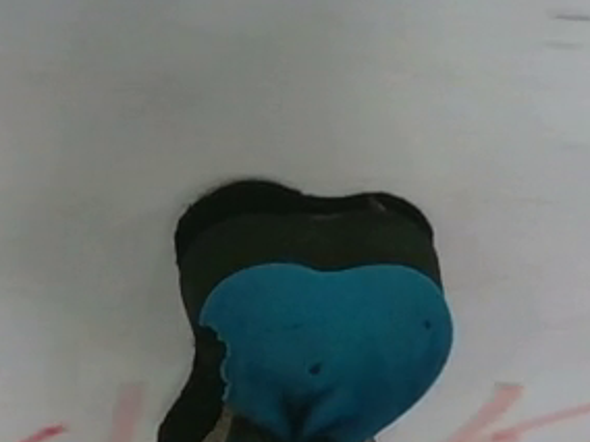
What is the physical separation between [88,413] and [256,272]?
0.063m

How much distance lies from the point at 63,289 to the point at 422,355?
57mm

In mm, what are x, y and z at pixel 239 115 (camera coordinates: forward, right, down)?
(118, -7, -13)

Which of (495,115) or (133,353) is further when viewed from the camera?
(133,353)

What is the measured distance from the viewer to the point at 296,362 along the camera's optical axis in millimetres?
121

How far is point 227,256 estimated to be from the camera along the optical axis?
11.8 centimetres

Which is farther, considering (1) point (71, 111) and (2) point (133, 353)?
(2) point (133, 353)

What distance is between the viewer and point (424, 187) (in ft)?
0.412

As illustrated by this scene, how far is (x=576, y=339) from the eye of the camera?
149 mm

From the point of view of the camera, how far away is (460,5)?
0.360 ft

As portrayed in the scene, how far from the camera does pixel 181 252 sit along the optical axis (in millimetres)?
132

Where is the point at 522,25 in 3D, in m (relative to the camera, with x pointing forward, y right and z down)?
(0.112, 0.027, -0.023)

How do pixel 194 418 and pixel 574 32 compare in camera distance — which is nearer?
pixel 574 32

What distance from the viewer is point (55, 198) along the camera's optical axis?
0.420 ft

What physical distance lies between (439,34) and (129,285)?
60 millimetres

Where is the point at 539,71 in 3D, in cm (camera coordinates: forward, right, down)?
(11.6, 3.1, -1.8)

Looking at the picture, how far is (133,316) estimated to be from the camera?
0.144 metres

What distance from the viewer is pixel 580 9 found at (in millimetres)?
111

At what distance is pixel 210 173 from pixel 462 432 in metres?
0.076
